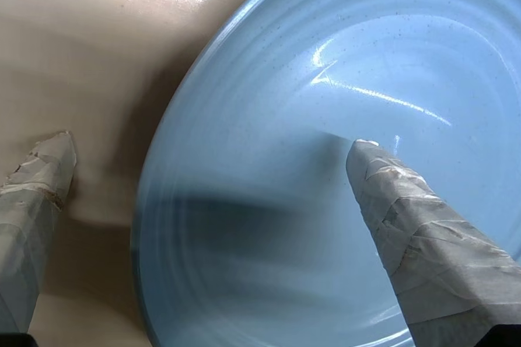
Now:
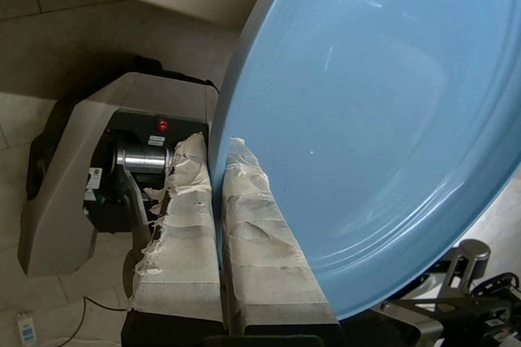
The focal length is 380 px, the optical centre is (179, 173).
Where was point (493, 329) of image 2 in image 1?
out of view
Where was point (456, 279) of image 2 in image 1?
out of view
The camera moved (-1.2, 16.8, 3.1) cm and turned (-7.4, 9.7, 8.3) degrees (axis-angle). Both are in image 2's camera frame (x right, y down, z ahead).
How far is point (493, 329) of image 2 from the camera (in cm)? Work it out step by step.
Match in image 1: out of view, so can't triangulate
Depth by eye: about 57.7 cm
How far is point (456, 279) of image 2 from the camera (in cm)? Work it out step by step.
Match in image 1: out of view, so can't triangulate
Depth by eye: about 178.1 cm
